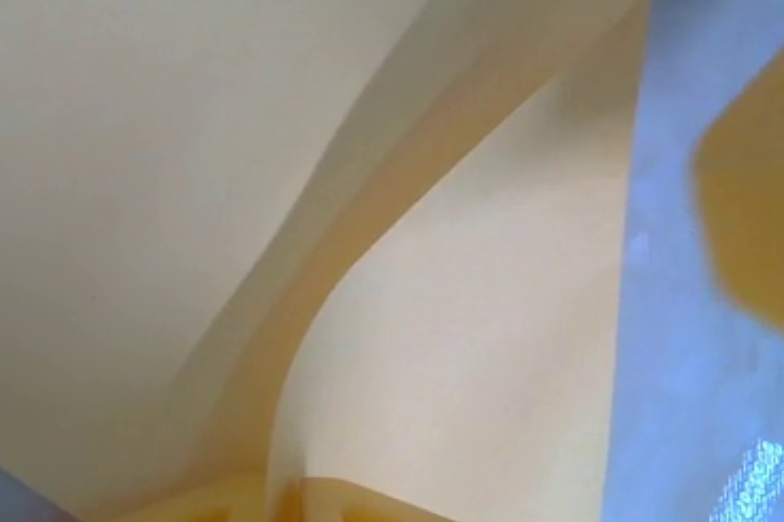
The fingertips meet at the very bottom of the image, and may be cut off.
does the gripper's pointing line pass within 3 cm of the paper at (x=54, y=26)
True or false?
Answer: False.
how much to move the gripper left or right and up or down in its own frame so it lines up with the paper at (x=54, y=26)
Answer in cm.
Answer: 2.3 cm to the left, 5.2 cm up.
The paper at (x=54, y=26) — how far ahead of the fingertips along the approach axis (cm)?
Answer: 1.1 cm.
